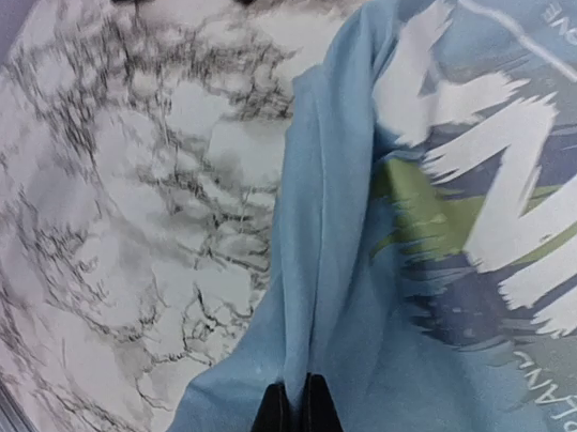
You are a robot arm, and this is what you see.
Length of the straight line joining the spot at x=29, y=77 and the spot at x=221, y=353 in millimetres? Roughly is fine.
432 millimetres
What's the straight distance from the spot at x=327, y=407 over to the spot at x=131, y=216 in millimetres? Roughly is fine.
234 millimetres
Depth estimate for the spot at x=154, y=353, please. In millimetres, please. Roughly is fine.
240 millimetres
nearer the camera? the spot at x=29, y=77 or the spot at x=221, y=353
The spot at x=221, y=353
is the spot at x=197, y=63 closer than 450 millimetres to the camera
Yes
